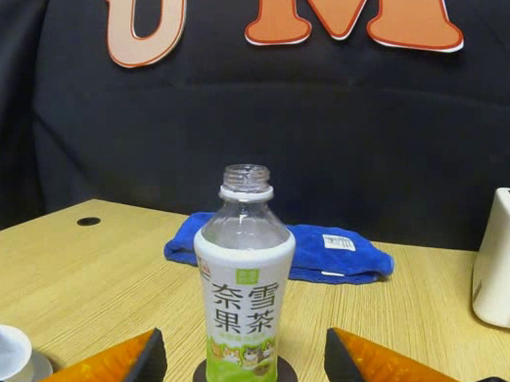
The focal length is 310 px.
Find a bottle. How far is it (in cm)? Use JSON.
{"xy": [245, 240], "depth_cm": 14.8}
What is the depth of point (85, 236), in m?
0.517
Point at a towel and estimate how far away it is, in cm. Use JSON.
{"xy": [337, 258], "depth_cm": 38.0}
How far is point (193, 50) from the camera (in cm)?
48.8
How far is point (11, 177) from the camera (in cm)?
70.4
